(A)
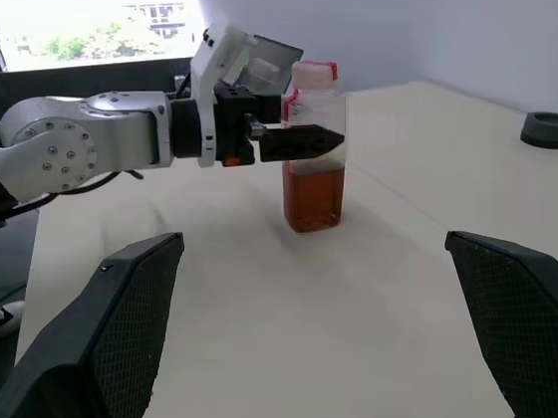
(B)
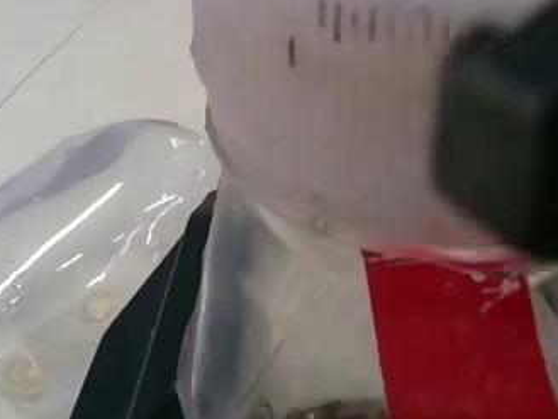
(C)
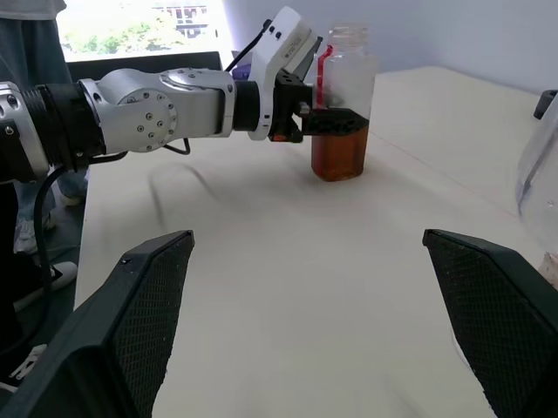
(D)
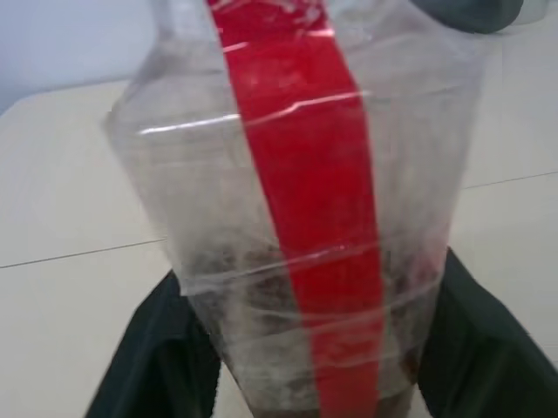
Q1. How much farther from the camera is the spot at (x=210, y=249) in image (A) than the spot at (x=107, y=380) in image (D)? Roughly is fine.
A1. 29 cm

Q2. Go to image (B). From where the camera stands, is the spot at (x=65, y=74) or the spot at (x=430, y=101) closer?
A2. the spot at (x=430, y=101)

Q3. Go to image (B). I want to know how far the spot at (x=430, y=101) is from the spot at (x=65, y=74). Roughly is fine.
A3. 38 cm

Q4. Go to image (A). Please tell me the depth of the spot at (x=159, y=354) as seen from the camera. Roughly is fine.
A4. 8 cm

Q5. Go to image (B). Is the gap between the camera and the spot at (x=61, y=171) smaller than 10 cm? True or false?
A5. false

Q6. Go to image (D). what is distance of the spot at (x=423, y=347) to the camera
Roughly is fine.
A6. 7 cm

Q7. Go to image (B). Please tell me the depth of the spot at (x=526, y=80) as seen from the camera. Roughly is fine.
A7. 6 cm

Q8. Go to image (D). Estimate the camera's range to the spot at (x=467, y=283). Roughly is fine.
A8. 7 cm

